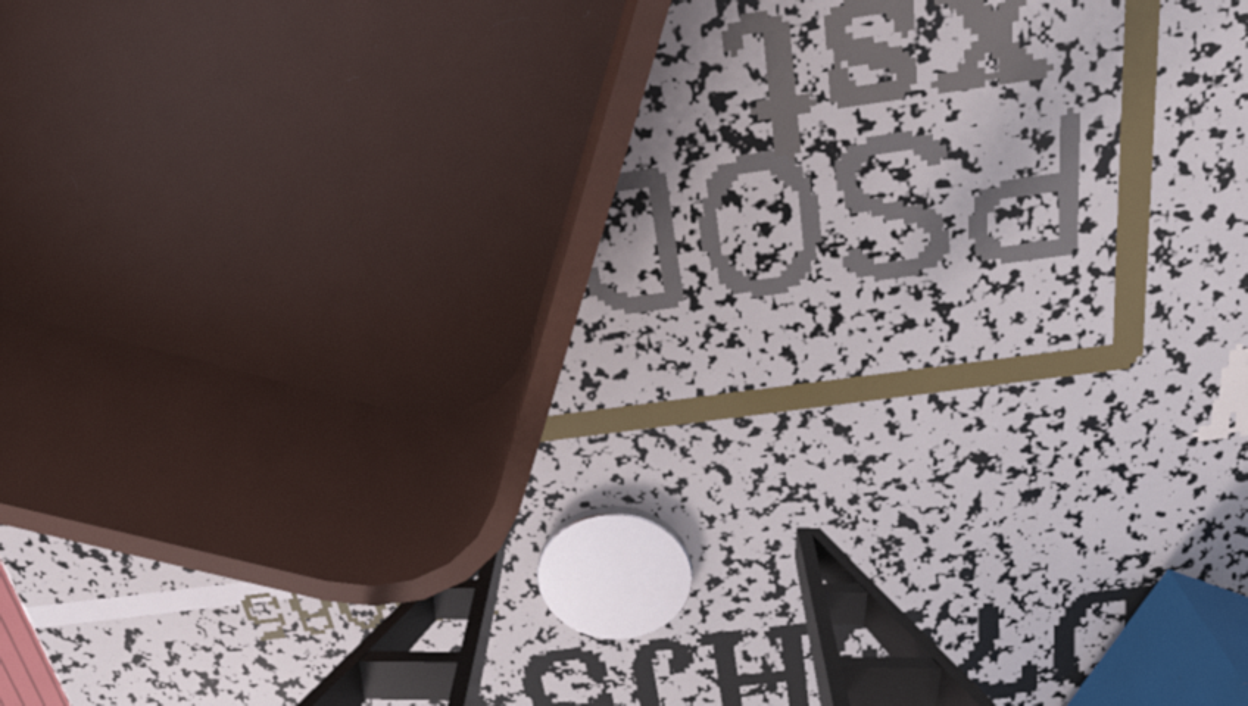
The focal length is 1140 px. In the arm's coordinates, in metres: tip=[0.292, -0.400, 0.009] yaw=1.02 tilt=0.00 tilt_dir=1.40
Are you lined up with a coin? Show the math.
Coin: at (614, 572)
Spot straight below the gripper: (649, 469)
Error right in the image ≈ -0.005 m
Error up in the image ≈ -0.015 m
Image right, in the arm's axes = (cos(yaw), sin(yaw)) = (cos(1.02), sin(1.02)) = (0.523, 0.852)
Image up, in the arm's axes = (-sin(yaw), cos(yaw)) = (-0.852, 0.523)
Move = error right · image right + error up · image up = -0.005 · (0.523, 0.852) + (-0.015) · (-0.852, 0.523) = (0.010, -0.012) m
New position = tip + move = (0.292, -0.400) + (0.010, -0.012) = (0.302, -0.412) m
Distance to move = √(0.010² + (-0.012)²) = 0.016 m
Lined up (within 0.02 m)? 0.016 < 0.02, so yes
